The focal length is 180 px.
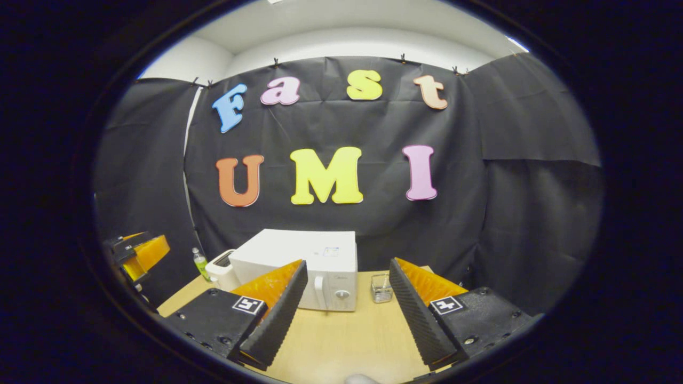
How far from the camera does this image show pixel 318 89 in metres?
0.751

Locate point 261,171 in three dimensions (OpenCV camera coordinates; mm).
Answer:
(-413, -141, 772)

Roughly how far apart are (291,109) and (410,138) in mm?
648

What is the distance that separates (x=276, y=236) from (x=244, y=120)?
724 millimetres

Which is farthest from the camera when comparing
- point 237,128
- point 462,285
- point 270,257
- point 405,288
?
point 462,285

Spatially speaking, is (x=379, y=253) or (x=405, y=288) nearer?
(x=405, y=288)

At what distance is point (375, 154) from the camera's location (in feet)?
2.654

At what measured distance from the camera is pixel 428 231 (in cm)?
83.6

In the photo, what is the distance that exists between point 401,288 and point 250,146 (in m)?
0.918

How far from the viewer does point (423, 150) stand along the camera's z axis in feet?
2.528

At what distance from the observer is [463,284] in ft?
2.900

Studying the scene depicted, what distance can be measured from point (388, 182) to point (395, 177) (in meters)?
0.045

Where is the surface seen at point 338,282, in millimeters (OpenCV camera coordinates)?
(-14, 278, 421)

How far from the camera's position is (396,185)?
81.0cm

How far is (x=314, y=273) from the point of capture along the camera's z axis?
422 mm

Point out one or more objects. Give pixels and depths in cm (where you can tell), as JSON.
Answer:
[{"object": "green-labelled bottle", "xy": [200, 262]}, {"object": "small wire basket", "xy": [381, 288]}, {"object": "white toaster", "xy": [221, 268], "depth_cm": 45.8}, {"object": "microwave", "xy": [330, 266], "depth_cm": 43.2}, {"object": "round knob", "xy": [342, 294], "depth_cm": 42.6}]

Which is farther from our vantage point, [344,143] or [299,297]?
[344,143]

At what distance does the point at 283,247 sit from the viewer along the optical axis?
550 millimetres
